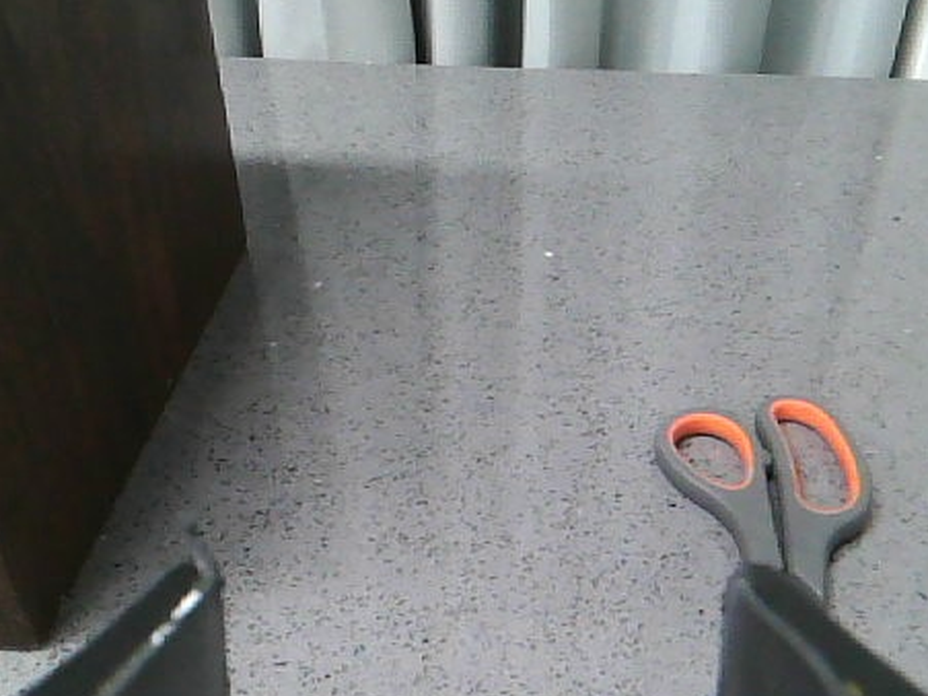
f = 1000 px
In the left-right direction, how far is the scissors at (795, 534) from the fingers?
right by 111 mm
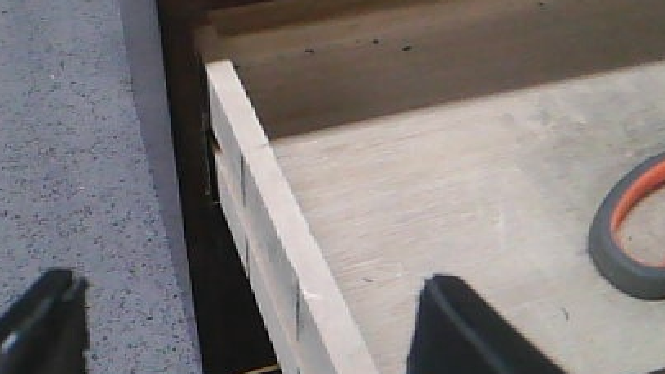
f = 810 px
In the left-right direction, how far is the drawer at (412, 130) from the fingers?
right by 67 mm
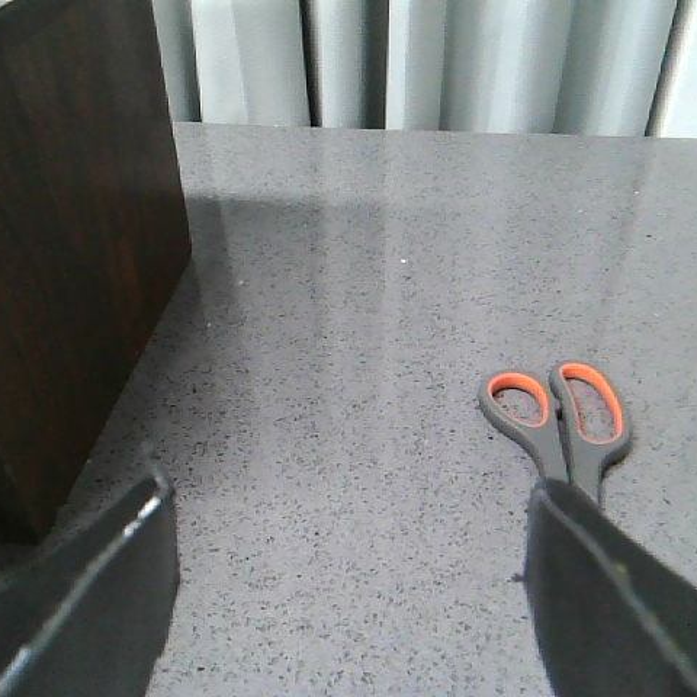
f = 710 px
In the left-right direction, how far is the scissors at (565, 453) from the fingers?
right by 108 mm
